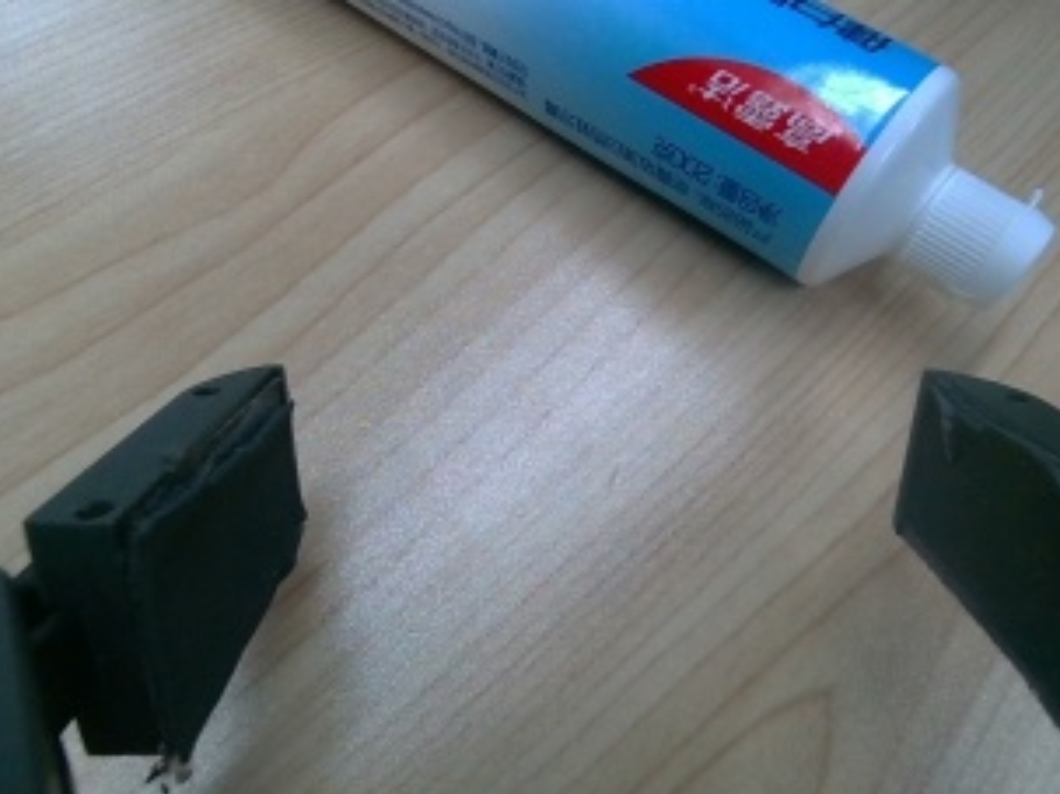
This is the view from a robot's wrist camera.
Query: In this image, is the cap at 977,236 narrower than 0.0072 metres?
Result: no
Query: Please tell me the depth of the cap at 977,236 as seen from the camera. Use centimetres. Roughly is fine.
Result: about 11 centimetres
